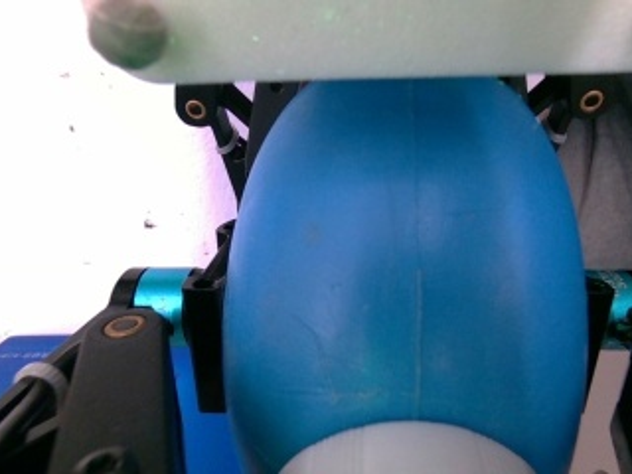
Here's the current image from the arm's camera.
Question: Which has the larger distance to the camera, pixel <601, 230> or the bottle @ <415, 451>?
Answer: pixel <601, 230>

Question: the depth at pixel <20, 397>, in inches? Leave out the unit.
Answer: 2.8

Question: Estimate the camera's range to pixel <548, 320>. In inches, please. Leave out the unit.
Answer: 2.4

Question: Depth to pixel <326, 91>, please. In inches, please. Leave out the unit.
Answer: 2.9

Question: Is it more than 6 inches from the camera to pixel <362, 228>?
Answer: No.

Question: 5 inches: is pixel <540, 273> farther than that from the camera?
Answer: No.

